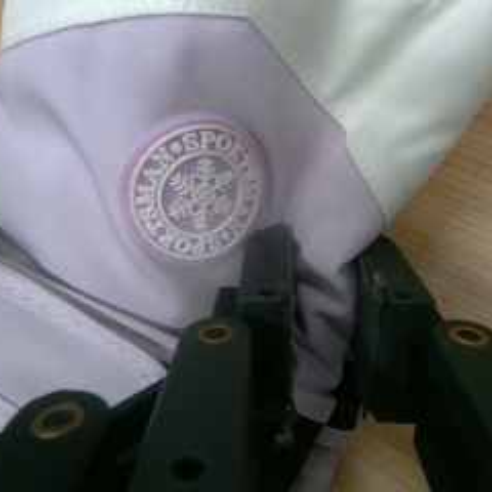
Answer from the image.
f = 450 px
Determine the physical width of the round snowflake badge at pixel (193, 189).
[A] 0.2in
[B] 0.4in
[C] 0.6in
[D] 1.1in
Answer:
[D] 1.1in
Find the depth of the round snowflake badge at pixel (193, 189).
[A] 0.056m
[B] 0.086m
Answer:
[B] 0.086m
